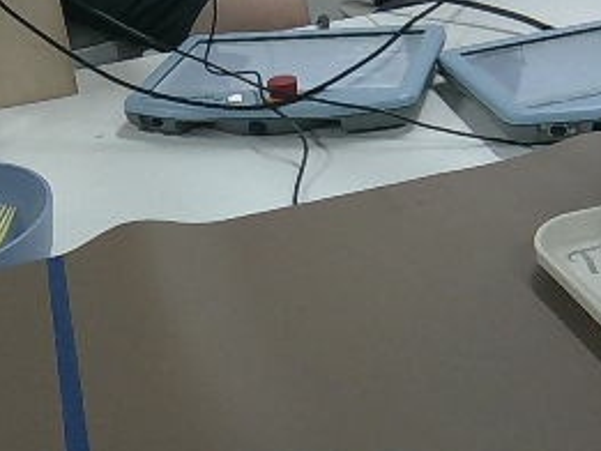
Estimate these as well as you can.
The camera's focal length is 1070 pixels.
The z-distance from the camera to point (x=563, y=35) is 107.9 centimeters.
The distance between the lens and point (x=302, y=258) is 58.1 centimeters.
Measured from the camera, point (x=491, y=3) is 125.3 centimeters away.
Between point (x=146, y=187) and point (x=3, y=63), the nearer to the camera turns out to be point (x=146, y=187).
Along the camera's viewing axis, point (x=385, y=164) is 92.2 centimeters out.
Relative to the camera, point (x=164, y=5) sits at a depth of 139.4 centimeters.
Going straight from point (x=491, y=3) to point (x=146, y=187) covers 52.8 centimeters.
